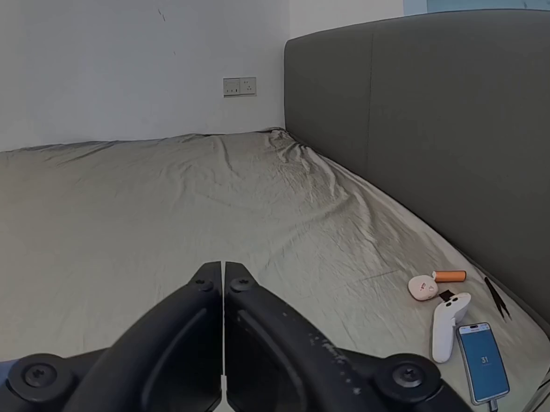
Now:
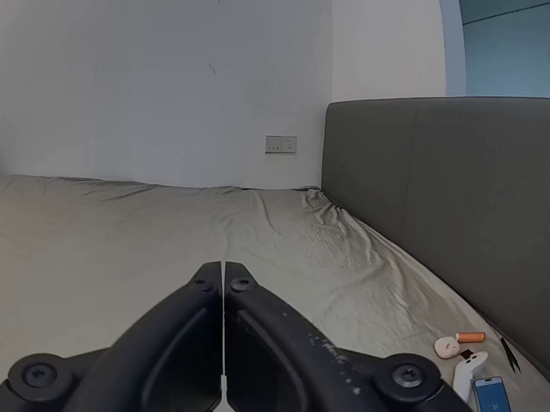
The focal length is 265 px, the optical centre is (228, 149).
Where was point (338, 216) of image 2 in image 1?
[302, 153]
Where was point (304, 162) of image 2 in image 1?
[265, 102]
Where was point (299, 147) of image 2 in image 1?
[258, 88]
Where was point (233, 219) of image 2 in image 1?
[191, 165]
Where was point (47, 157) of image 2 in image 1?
[8, 131]
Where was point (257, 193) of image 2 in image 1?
[219, 138]
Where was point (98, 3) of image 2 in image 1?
out of view
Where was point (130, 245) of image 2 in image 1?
[85, 201]
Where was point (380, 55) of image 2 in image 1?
out of view
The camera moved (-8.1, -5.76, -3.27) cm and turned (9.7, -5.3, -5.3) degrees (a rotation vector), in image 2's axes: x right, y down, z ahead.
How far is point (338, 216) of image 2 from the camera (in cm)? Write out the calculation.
Same point in image 1: (302, 153)
Lens distortion: too large to triangulate
Depth by eye ≈ 106.2 cm
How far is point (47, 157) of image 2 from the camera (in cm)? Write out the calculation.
Same point in image 1: (8, 131)
Lens distortion: too large to triangulate
Depth by eye ≈ 136.6 cm
